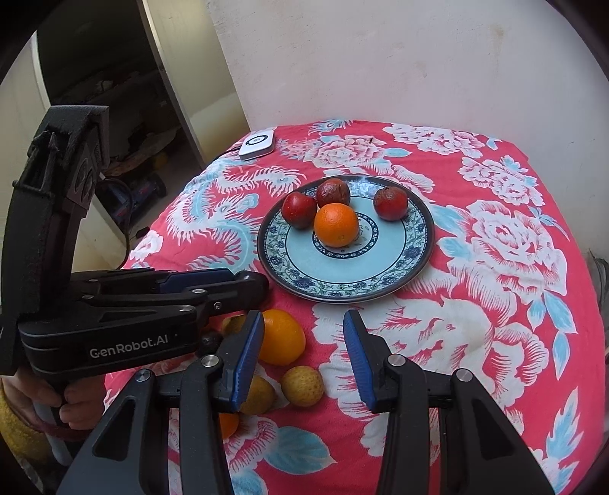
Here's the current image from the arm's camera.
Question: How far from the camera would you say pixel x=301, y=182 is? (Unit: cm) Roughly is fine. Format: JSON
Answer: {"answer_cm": 28}

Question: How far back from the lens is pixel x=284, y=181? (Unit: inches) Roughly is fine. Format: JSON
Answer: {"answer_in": 11}

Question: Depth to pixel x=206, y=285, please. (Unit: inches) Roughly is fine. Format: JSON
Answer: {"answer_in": 5}

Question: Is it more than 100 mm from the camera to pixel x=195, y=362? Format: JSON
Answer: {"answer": false}

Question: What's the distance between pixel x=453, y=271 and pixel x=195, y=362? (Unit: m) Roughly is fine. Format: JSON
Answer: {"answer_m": 0.17}

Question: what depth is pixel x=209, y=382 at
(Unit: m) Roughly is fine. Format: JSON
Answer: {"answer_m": 0.07}

